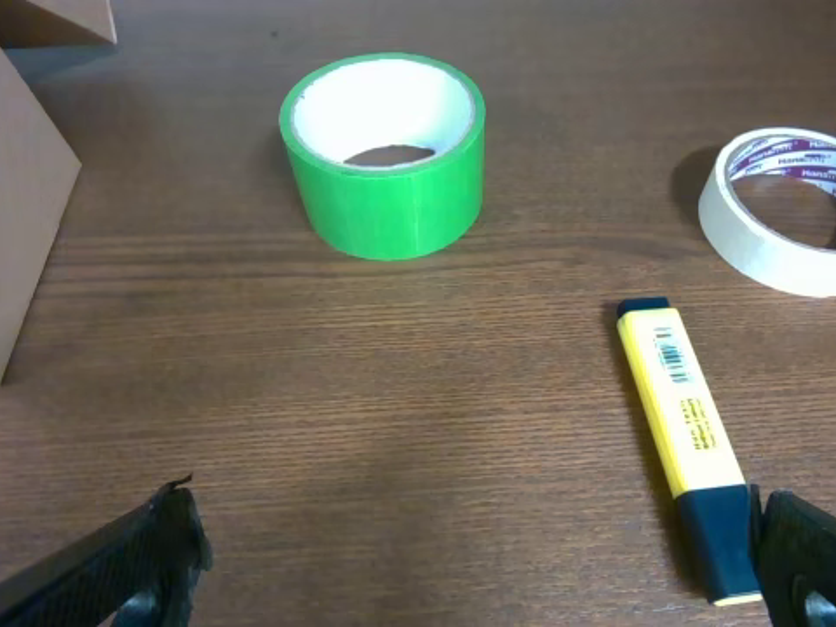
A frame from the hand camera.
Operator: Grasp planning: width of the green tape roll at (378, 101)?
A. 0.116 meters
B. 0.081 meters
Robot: B.
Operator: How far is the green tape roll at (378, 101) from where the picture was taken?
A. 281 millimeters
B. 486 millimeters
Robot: A.
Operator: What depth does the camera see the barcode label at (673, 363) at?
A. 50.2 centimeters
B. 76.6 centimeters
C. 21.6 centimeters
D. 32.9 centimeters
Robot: C.
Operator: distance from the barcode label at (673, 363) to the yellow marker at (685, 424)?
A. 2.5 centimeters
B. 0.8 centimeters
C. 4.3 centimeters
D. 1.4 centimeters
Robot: A.
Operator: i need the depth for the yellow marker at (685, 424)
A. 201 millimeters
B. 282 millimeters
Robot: A.
